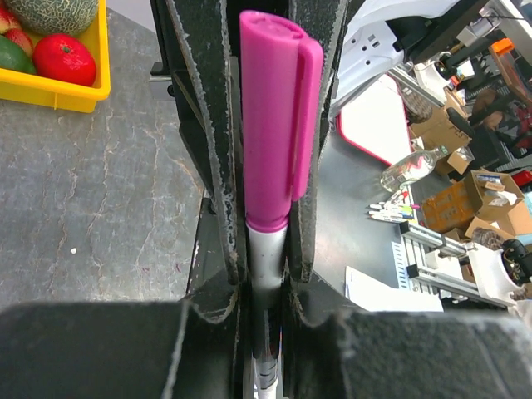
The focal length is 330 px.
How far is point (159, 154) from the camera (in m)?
0.529
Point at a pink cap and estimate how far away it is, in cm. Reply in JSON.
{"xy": [281, 58], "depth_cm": 5.4}
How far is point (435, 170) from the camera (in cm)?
302.2
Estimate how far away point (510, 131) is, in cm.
312.0
